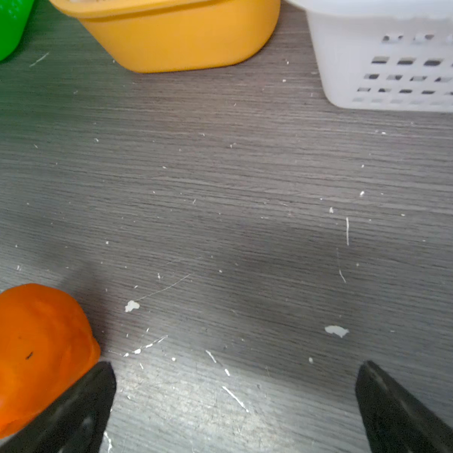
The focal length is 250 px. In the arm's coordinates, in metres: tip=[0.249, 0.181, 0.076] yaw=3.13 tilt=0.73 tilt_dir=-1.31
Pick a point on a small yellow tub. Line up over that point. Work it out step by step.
Small yellow tub: pixel (181, 42)
Where the gripper would land: (265, 342)
Gap right in the image ≈ -0.048 m
Gap up in the image ≈ 0.178 m
Image right, in the arm's axes = (cos(yaw), sin(yaw)) = (cos(3.13), sin(3.13)) = (-1.000, 0.012)
Image up, in the arm's axes = (-sin(yaw), cos(yaw)) = (-0.012, -1.000)
Move = gap right × image right + gap up × image up = -0.048 × (-1.000, 0.012) + 0.178 × (-0.012, -1.000) = (0.046, -0.179) m
Target = tip + move = (0.249, 0.181) + (0.046, -0.179) = (0.295, 0.002) m
Length of the move = √(0.046² + (-0.179)²) = 0.185 m
Lined up already (within 0.02 m)? 0.185 ≥ 0.02, so no
